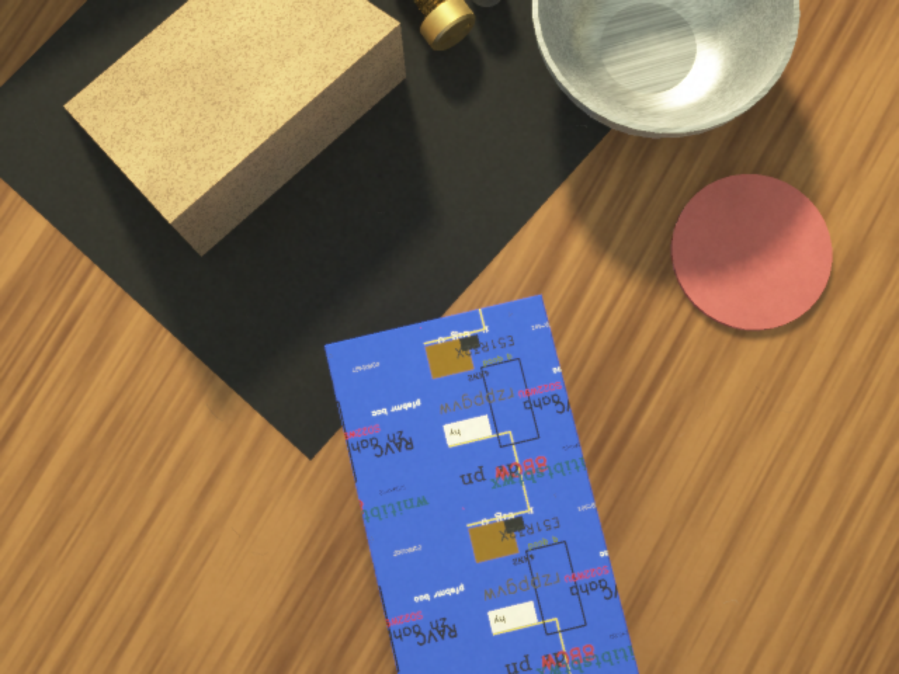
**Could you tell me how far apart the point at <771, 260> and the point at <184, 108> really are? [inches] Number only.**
13.1

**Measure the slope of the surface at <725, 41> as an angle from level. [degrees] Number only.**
40

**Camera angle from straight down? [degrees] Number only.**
9

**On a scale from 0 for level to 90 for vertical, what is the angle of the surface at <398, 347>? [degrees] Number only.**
0

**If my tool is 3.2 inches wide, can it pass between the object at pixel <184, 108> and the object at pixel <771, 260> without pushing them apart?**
yes

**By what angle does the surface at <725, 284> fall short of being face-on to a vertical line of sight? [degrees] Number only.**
0

